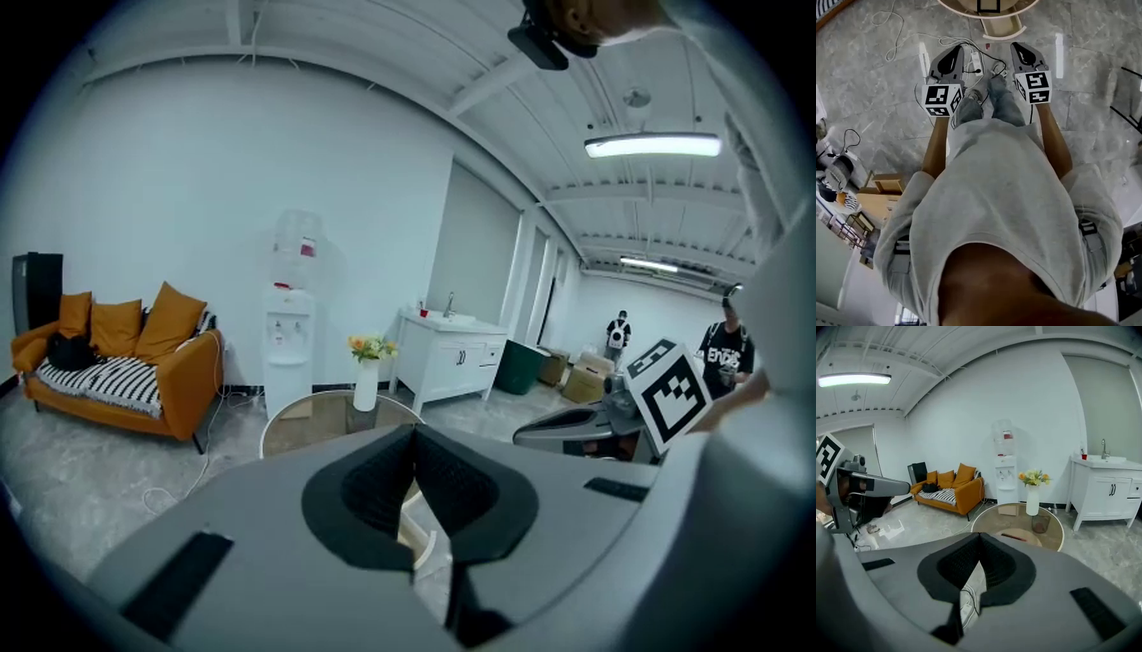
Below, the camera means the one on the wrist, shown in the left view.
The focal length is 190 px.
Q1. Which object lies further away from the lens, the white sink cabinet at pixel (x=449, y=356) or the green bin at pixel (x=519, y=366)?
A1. green bin

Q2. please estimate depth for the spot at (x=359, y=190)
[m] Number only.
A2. 1.25

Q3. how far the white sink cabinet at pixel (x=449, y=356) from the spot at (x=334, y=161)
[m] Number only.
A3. 1.71

